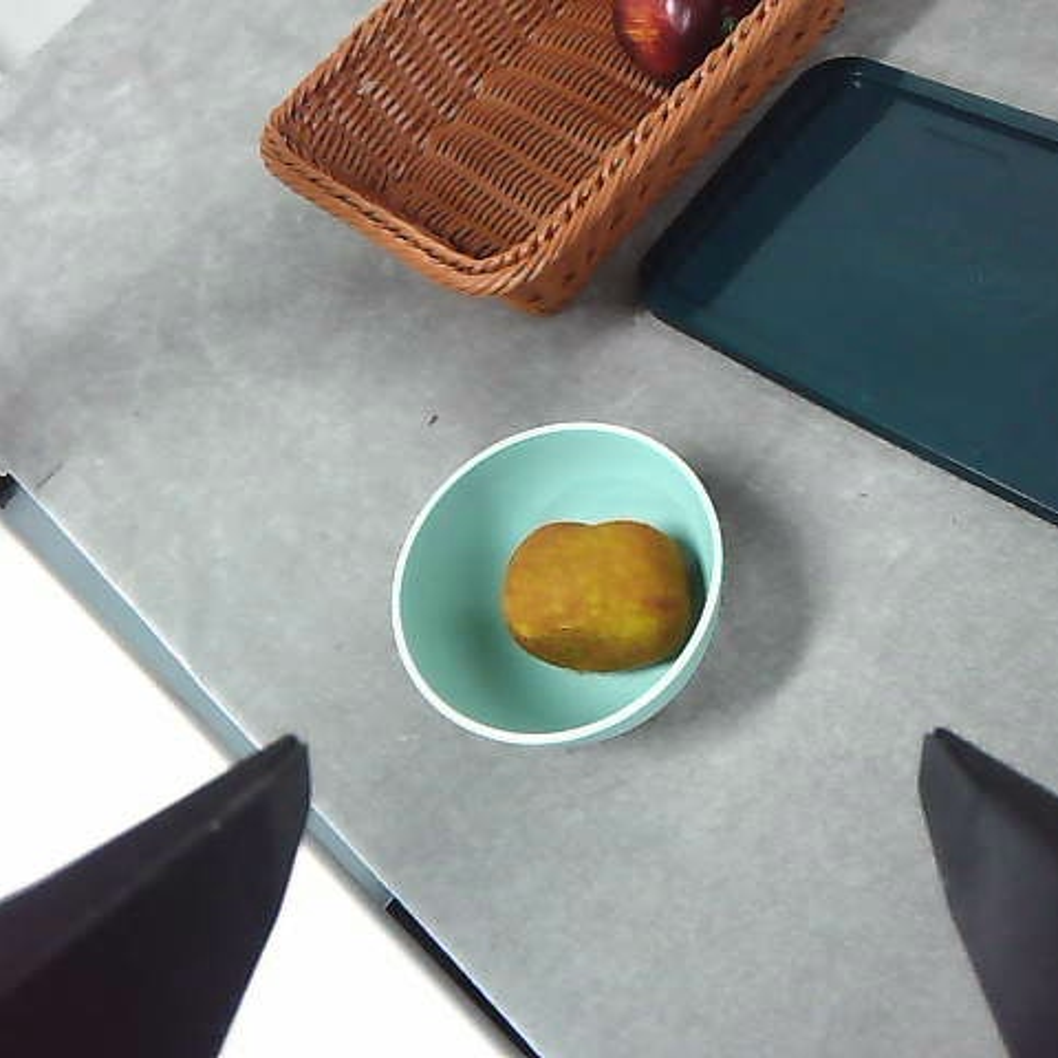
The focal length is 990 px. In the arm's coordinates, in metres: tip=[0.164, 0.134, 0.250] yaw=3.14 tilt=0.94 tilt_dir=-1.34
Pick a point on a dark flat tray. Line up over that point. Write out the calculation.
Dark flat tray: pixel (992, 300)
Spot straight below the gripper: (832, 974)
Error right in the image: about 0.091 m
Error up in the image: about 0.242 m
Image right, in the arm's axes = (cos(yaw), sin(yaw)) = (cos(3.14), sin(3.14)) = (-1.000, 0.002)
Image up, in the arm's axes = (-sin(yaw), cos(yaw)) = (-0.002, -1.000)
Move = error right * image right + error up * image up = 0.091 * (-1.000, 0.002) + 0.242 * (-0.002, -1.000) = (-0.091, -0.242) m
Goal = tip + move = (0.164, 0.134) + (-0.091, -0.242) = (0.073, -0.108) m
Length of the move = sqrt((-0.091)^2 + (-0.242)^2) = 0.259 m
Lined up before moving (within 0.02 m)? 0.259 >= 0.02, so no
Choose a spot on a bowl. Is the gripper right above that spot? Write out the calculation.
Bowl: pixel (444, 638)
Spot straight below the gripper: (832, 974)
Error right in the image: about -0.121 m
Error up in the image: about 0.110 m
Image right, in the arm's axes = (cos(yaw), sin(yaw)) = (cos(3.14), sin(3.14)) = (-1.000, 0.002)
Image up, in the arm's axes = (-sin(yaw), cos(yaw)) = (-0.002, -1.000)
Move = error right * image right + error up * image up = -0.121 * (-1.000, 0.002) + 0.110 * (-0.002, -1.000) = (0.121, -0.110) m
Goal = tip + move = (0.164, 0.134) + (0.121, -0.110) = (0.285, 0.024) m
Length of the move = sqrt(0.121^2 + (-0.110)^2) = 0.164 m
Lined up (within 0.02 m)? 0.164 >= 0.02, so no
